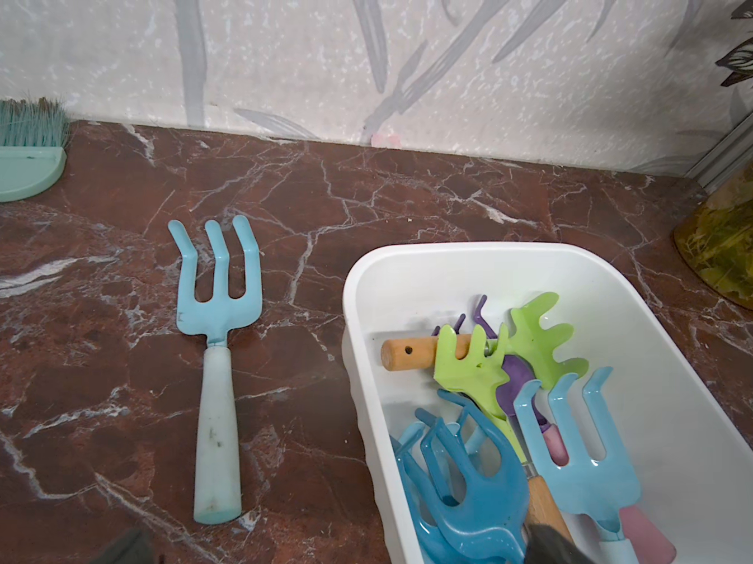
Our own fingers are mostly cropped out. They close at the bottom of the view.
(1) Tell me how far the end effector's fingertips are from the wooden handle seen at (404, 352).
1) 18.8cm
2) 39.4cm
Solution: 1)
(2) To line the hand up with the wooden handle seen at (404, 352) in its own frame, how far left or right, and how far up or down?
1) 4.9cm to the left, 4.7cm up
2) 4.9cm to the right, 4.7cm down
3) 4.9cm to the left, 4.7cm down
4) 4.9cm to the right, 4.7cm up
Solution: 2)
